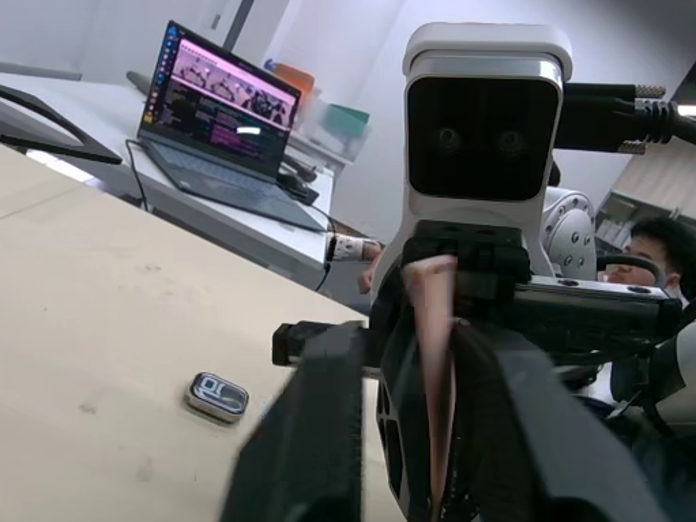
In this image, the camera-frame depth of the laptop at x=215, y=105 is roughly 109.9cm.
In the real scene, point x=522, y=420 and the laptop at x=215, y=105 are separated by 112.5cm, point to point.
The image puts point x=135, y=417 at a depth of 31.2cm.
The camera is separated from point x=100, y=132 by 98.1cm.
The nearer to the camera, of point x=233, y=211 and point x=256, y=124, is point x=233, y=211.
